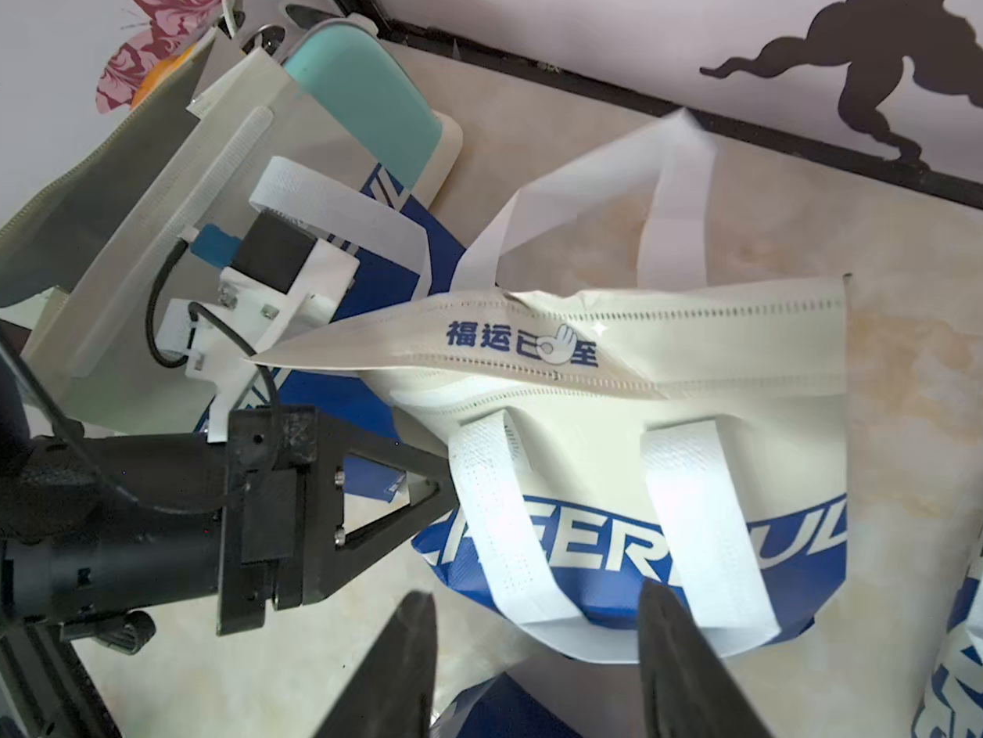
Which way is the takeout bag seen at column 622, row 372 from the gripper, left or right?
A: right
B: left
A: right
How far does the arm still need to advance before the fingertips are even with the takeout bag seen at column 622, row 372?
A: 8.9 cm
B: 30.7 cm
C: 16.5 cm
A: 8.9 cm
